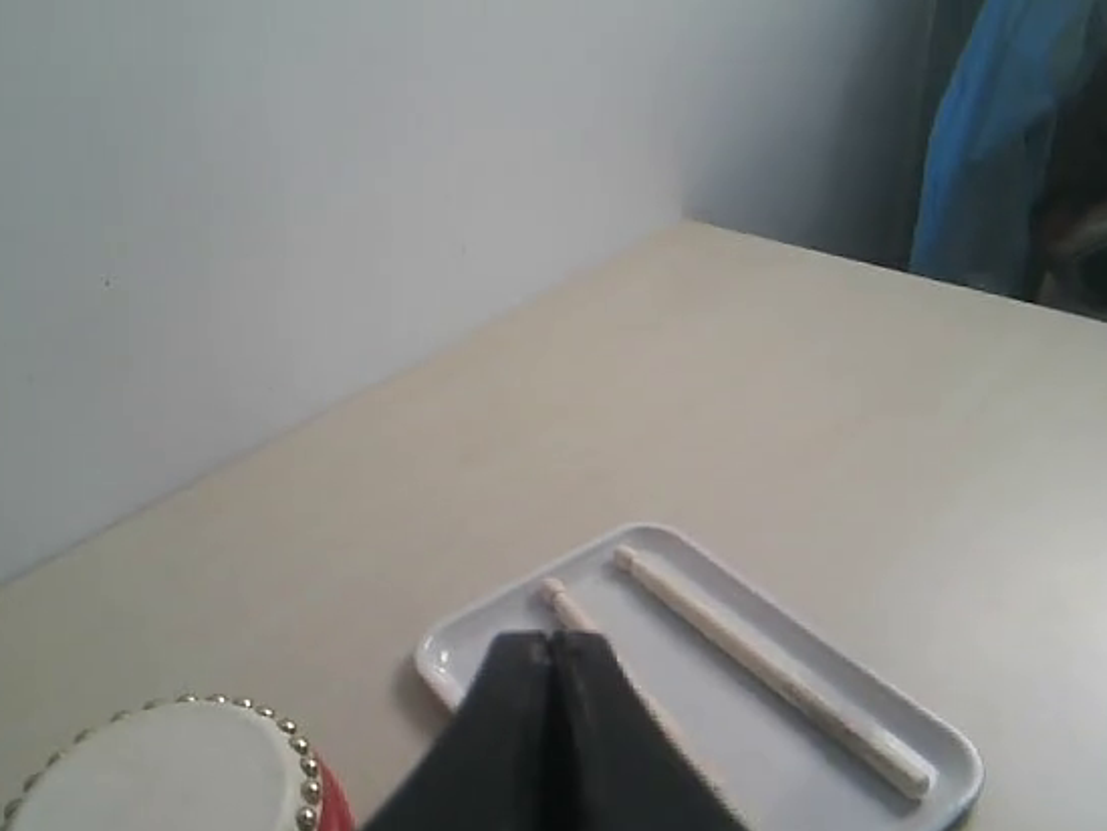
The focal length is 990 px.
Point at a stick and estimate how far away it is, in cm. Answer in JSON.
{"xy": [864, 737], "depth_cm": 45.7}
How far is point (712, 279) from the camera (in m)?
0.88
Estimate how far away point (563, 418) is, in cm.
70.7
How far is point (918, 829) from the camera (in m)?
0.43
